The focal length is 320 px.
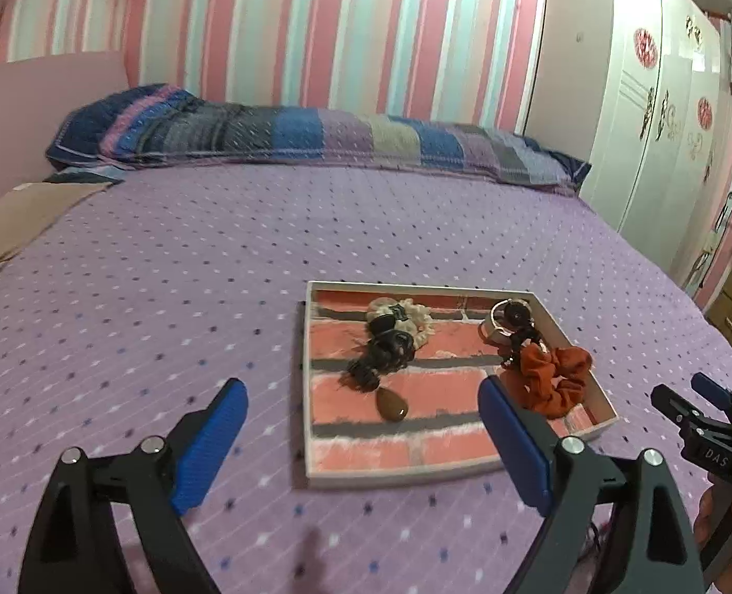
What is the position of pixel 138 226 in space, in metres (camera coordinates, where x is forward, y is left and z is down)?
(0.516, 0.454, -0.138)

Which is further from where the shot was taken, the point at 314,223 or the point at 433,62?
the point at 433,62

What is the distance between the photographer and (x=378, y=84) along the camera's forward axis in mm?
1358

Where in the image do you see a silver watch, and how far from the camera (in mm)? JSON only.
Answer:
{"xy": [500, 318], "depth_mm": 413}

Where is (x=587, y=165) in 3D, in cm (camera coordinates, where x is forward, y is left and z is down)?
(108.5, -97.9, -57.2)

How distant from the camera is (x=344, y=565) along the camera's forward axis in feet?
0.560

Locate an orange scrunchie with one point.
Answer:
[551, 377]

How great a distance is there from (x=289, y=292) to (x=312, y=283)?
5.1 cm

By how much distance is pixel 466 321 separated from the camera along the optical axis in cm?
41.8

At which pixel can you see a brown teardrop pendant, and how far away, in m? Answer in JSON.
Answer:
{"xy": [393, 406], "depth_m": 0.286}

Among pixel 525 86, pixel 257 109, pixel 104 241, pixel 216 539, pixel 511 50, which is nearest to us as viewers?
pixel 216 539

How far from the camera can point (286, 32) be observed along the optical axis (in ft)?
3.702

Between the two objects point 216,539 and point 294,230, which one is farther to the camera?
point 294,230

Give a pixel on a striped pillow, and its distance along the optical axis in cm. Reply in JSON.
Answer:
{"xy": [308, 134], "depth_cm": 92.3}

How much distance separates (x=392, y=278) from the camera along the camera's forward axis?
477 millimetres

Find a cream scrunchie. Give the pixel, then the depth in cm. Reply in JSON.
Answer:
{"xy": [415, 320], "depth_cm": 37.7}

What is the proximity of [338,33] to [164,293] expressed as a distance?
1.505 m

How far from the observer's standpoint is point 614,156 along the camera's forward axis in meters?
1.057

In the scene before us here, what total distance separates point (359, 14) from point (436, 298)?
1.540m

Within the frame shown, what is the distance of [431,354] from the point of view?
36.1cm

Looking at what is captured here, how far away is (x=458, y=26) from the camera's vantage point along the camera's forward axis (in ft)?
3.842

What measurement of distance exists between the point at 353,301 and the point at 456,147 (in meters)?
0.894

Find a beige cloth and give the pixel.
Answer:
[5,239]
